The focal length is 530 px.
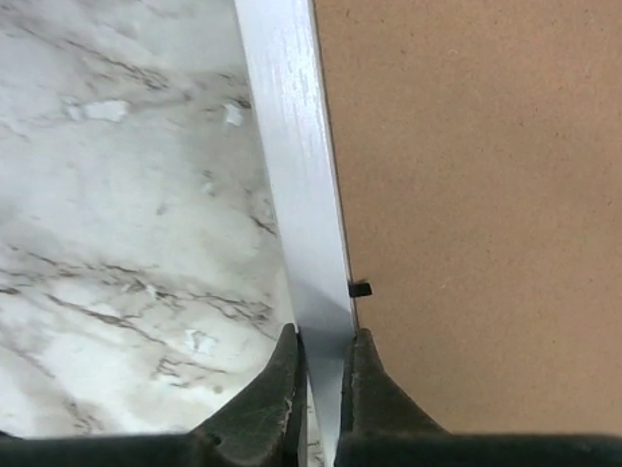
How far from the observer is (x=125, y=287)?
8.39 inches

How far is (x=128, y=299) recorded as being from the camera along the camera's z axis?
0.215 metres

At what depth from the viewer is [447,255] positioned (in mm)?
158

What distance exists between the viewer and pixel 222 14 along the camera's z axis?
0.176 meters

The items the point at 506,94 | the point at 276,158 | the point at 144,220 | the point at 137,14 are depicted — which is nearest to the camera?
the point at 276,158

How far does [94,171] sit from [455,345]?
0.139m

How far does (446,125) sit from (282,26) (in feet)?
0.203

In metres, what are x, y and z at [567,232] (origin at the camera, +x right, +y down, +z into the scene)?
(0.084, -0.001, 0.167)

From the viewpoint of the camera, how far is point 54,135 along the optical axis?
190 millimetres

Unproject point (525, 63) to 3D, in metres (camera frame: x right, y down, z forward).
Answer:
(0.062, -0.049, 0.151)

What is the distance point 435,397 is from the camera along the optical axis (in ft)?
0.573

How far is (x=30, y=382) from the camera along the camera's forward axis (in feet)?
0.754

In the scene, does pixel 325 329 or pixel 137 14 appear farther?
pixel 137 14

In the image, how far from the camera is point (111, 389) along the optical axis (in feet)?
0.762

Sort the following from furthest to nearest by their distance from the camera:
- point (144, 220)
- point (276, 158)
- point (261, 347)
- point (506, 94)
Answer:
1. point (261, 347)
2. point (144, 220)
3. point (506, 94)
4. point (276, 158)

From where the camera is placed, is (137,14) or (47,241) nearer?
(137,14)

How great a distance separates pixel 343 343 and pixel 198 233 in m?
0.093

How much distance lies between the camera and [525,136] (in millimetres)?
156

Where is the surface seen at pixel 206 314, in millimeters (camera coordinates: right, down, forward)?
(-42, 33, 219)

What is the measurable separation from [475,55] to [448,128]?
0.83 inches

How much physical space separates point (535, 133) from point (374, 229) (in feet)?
0.191

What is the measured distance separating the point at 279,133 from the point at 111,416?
0.181 m
